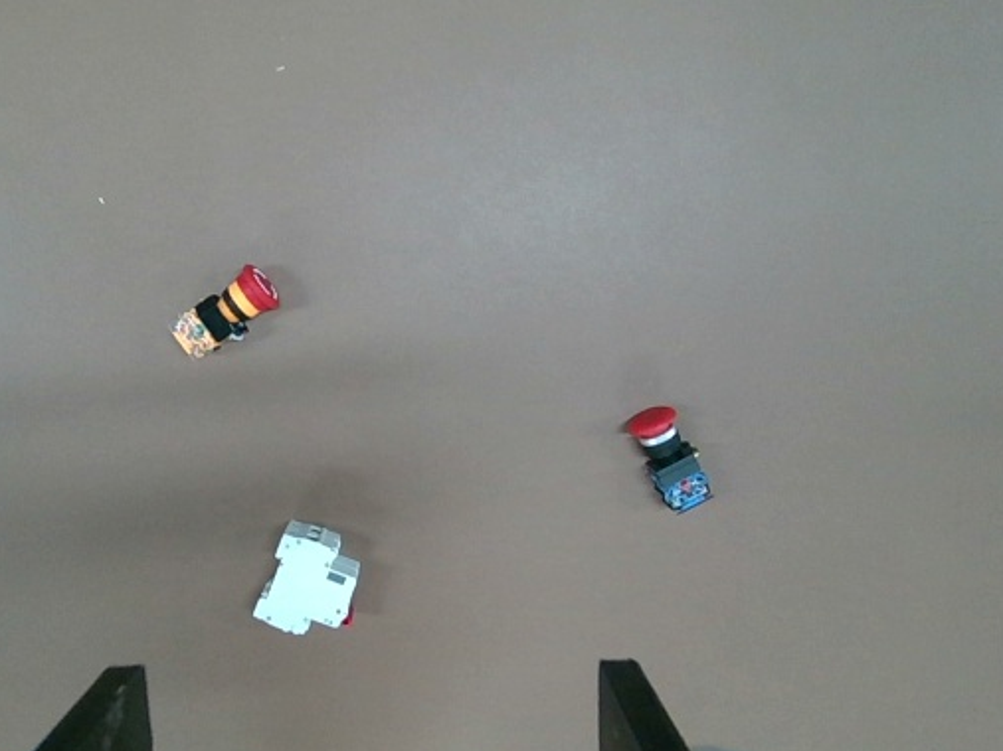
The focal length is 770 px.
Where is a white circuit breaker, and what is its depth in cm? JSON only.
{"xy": [311, 587], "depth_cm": 58.7}
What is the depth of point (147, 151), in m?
0.567
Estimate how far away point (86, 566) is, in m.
0.624
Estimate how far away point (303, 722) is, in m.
0.647
